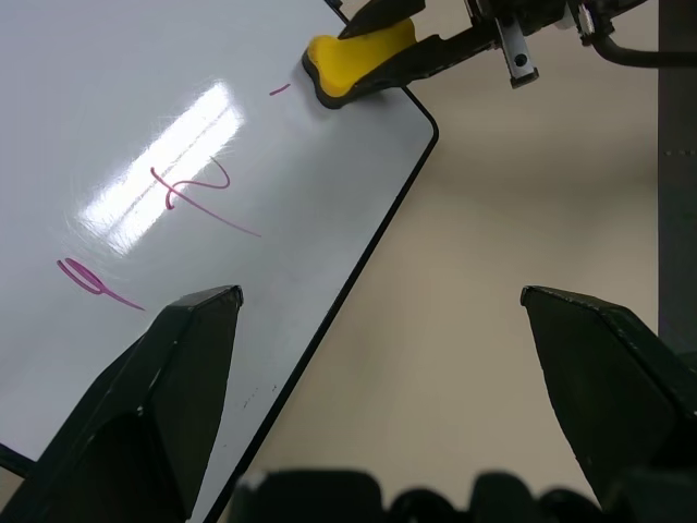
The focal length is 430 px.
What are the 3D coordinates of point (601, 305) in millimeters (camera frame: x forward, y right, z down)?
(76, 45, 8)

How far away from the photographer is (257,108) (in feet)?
0.702

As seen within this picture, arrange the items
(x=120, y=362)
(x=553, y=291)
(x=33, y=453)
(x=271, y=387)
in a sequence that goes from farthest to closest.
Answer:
1. (x=271, y=387)
2. (x=33, y=453)
3. (x=553, y=291)
4. (x=120, y=362)

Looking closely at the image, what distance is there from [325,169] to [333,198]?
0.65 inches

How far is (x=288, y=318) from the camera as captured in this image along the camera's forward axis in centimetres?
20.0

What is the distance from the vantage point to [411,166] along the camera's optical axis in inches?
10.37

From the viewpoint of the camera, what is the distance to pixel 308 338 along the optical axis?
0.204m

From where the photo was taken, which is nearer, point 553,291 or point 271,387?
point 553,291

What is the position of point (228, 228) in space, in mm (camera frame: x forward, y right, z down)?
(193, -54, -16)

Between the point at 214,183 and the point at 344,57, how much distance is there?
98mm

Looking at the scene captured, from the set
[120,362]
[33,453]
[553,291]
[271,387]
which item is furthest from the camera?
[271,387]

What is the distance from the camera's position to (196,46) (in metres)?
0.202

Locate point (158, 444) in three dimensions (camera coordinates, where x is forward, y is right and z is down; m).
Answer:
(0.061, -0.027, 0.026)

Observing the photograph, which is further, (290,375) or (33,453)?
(290,375)

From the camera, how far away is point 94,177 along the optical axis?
0.165 metres

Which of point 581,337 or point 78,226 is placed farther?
point 78,226

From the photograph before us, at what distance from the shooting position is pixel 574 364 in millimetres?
82

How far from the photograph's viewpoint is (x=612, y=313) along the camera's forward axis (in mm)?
73

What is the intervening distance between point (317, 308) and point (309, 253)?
0.028m

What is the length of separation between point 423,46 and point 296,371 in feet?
0.552

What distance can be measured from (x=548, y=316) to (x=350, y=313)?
139 millimetres

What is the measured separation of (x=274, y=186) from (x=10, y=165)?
0.104 metres

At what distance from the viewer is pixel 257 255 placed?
0.652 ft
